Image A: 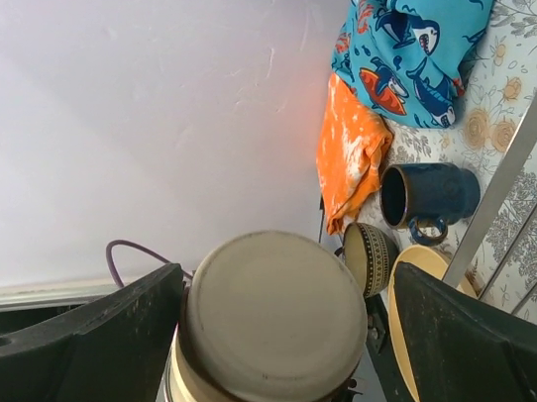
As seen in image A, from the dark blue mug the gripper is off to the left.
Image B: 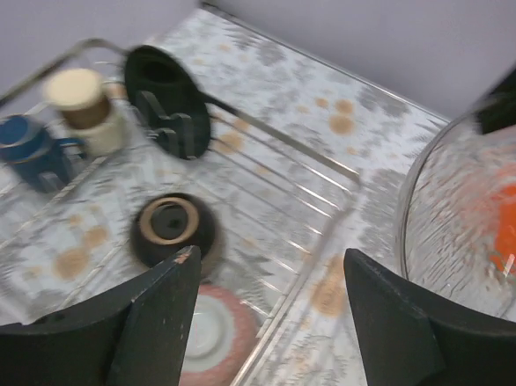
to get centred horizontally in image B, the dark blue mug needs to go right.
